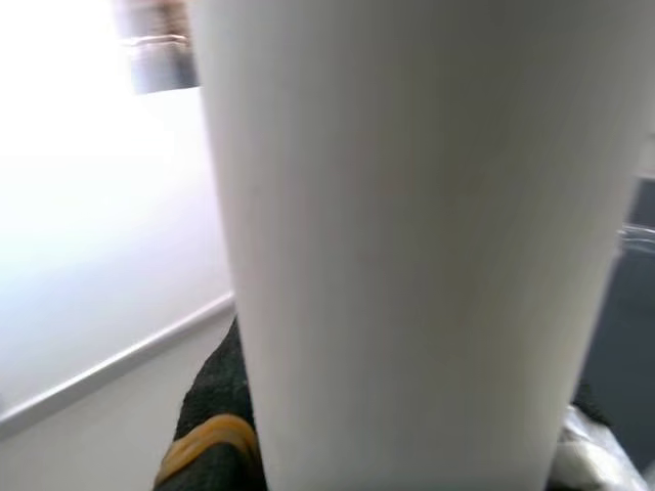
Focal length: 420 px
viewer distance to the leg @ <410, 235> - 4.1 cm.
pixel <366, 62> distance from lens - 3.6 cm.
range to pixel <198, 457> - 6.4 cm.
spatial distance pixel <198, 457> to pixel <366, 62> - 6.2 cm.
